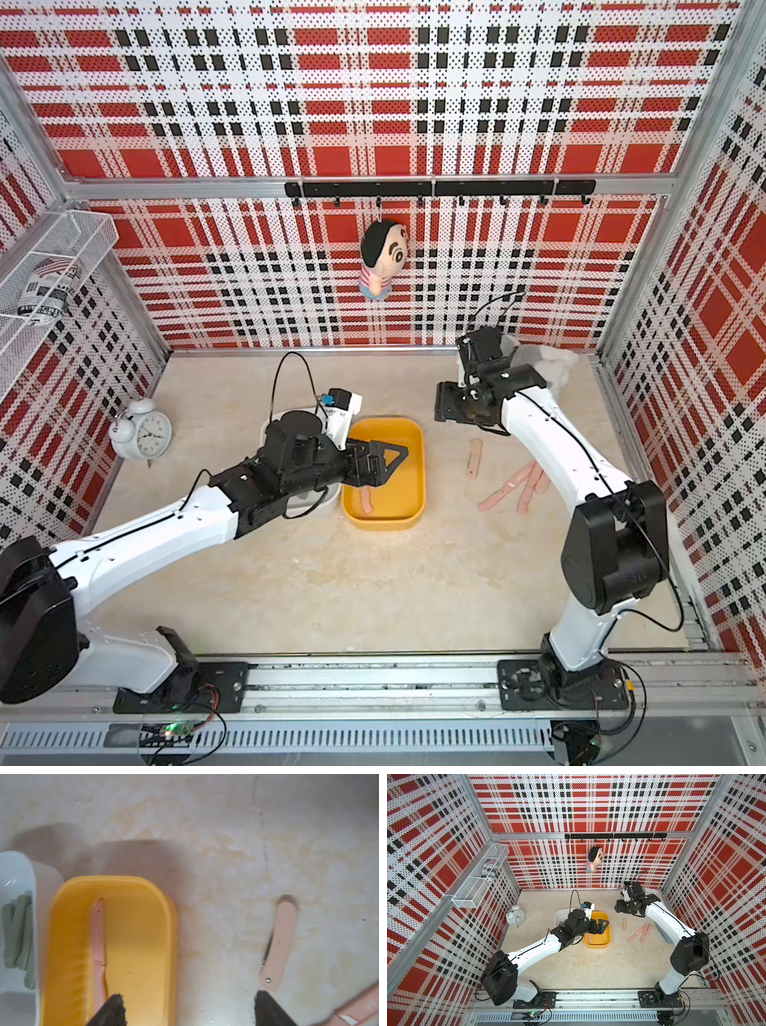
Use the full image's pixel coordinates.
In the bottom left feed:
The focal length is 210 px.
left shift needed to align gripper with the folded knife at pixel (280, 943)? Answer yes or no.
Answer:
No.
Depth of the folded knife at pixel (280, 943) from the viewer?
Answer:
Around 25 centimeters.
